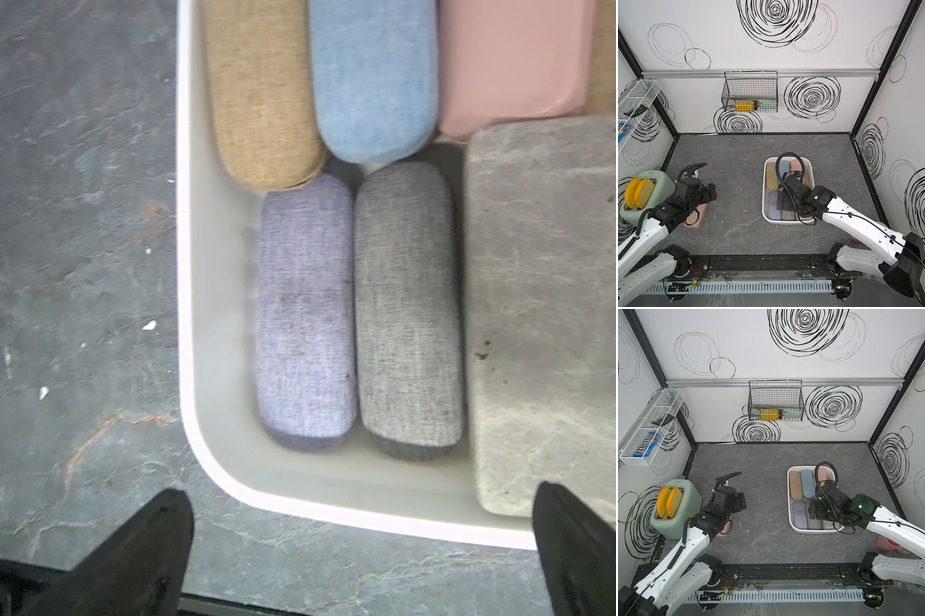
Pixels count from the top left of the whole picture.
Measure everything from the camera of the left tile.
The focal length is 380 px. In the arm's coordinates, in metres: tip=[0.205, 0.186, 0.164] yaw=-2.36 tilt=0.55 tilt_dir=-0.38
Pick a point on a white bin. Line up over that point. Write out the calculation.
White bin: at (183, 304)
Going straight down, the gripper lands at: (416, 397)
Offset right in the picture ≈ -0.120 m
Offset up in the picture ≈ 0.048 m
Picture right, in the arm's axes = (cos(yaw), sin(yaw)) = (cos(-2.36), sin(-2.36)) = (-0.710, -0.704)
Picture up, in the arm's axes = (-sin(yaw), cos(yaw)) = (0.704, -0.710)
Move = offset right × picture right + offset up × picture up = -0.120 × (-0.710, -0.704) + 0.048 × (0.704, -0.710) = (0.119, 0.050) m
New position = tip + move = (0.205, 0.186) + (0.119, 0.050) = (0.324, 0.236) m
Distance to move = √(0.119² + 0.050²) = 0.129 m
Already lined up (within 0.02 m)? 0.129 ≥ 0.02, so no
